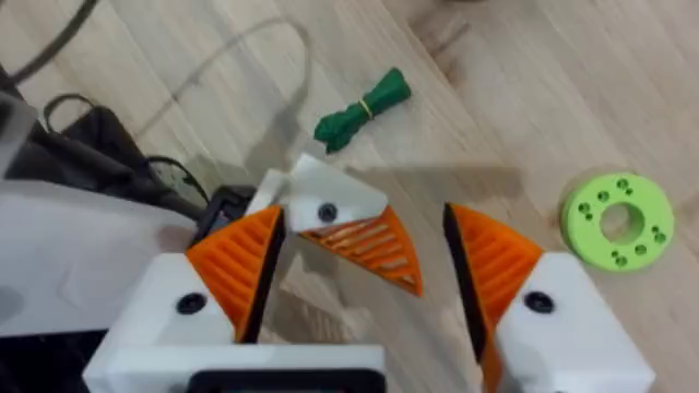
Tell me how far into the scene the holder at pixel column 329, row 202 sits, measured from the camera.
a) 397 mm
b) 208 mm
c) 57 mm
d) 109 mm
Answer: b) 208 mm
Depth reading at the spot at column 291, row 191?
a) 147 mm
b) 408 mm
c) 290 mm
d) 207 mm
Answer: d) 207 mm
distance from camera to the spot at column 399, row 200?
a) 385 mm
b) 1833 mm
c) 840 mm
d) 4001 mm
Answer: a) 385 mm
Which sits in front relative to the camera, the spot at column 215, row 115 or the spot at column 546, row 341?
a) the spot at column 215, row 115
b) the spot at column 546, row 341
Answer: b) the spot at column 546, row 341
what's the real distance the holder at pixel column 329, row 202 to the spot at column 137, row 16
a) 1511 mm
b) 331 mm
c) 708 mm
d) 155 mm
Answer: b) 331 mm
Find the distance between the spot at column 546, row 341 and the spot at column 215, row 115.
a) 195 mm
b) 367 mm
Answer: b) 367 mm
